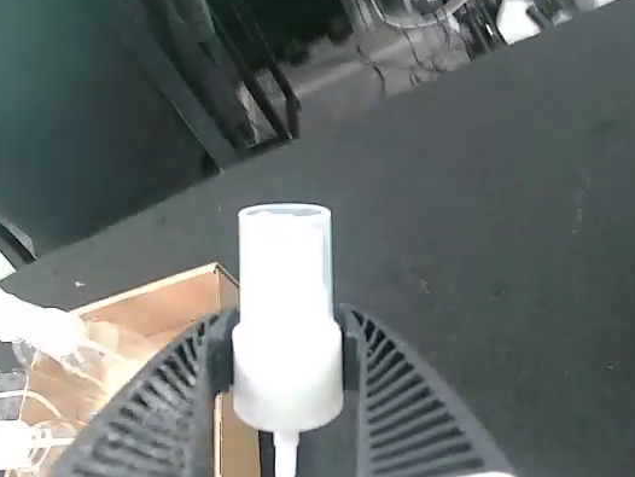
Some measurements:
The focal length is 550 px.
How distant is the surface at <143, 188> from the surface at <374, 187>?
Straight line: 474 mm.
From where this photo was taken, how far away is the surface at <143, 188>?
777 mm or so.
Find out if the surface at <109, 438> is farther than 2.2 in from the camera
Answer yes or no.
Yes
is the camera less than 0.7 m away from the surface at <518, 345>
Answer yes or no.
Yes
